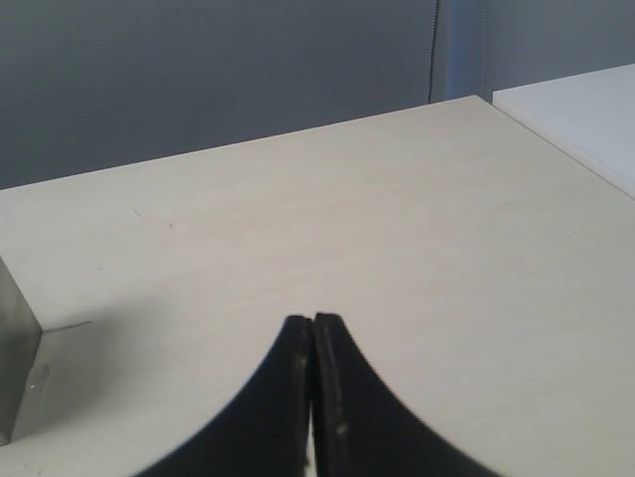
[request] Is the surface at column 266, row 334 nearer the camera than the surface at column 317, row 144 is? (Y/N)
[reply] Y
[request] what is distance between the surface at column 42, row 444 and the surface at column 503, row 296
No need to be exact.
[reply] 14 inches
[request] Camera-to-surface at column 149, row 49 range? No need to be exact.
[reply] 31 inches
[request] Can you tell how much farther the camera is from the surface at column 237, row 48 than from the surface at column 503, row 296? No need to be exact.
[reply] 16 inches
[request] how far away is the surface at column 42, row 444 from the camera in this shot
No need to be exact.
[reply] 13 inches
[request] Now find how far the rack at column 14, row 369 is from the surface at column 317, row 144. No need to be exact.
[reply] 16 inches
[request] How far into the scene is the rack at column 14, row 369, counting from the camera? No need to be exact.
[reply] 14 inches
[request] Distance from the surface at column 593, row 271 to the surface at column 149, row 49? No need to be exact.
[reply] 28 inches
